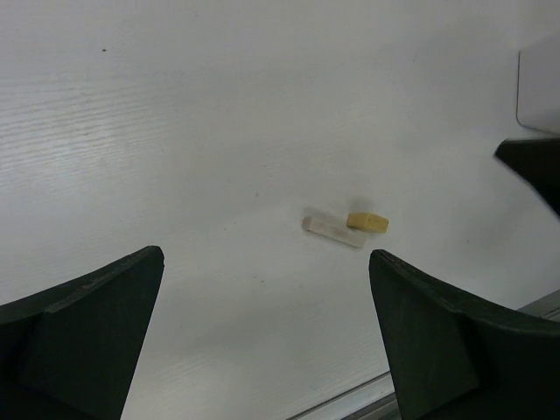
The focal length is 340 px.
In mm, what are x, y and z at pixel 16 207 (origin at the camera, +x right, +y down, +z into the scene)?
(-181, -5, 235)

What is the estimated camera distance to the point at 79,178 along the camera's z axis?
0.813 ft

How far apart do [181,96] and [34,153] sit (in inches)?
4.46

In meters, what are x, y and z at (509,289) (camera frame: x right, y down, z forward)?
(0.259, 0.082, 0.376)

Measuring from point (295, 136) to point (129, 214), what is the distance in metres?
0.15

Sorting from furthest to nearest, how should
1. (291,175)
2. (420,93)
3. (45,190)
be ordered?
(420,93) > (291,175) > (45,190)

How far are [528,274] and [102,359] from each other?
17.49 inches

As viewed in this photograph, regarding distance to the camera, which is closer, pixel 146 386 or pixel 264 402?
pixel 146 386

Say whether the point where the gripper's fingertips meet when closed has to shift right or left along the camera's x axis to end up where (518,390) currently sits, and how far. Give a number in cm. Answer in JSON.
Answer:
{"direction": "right", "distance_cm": 4.8}

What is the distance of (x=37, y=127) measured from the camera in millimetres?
240

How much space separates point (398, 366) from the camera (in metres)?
0.11

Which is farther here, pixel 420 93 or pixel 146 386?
pixel 420 93

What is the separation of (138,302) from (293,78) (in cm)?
24.4

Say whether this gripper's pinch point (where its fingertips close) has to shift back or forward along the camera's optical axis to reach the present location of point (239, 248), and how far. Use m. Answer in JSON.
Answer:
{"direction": "forward", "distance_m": 0.134}

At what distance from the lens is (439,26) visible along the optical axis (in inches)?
13.97

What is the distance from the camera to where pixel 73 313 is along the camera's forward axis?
0.09 metres

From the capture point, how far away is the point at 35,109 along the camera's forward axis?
0.789 ft

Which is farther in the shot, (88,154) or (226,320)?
(226,320)

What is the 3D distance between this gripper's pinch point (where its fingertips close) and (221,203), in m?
0.14

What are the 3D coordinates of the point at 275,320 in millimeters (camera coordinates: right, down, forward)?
(-1, 89, 291)

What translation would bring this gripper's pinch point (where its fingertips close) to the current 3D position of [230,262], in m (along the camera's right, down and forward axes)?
(-0.032, 0.022, 0.131)

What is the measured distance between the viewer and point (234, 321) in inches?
11.04

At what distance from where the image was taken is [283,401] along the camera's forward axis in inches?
11.49

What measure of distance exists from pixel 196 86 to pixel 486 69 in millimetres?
319

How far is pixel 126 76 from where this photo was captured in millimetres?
260

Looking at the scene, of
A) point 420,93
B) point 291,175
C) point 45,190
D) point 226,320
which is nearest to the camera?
point 45,190

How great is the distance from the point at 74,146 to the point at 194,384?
0.20 metres
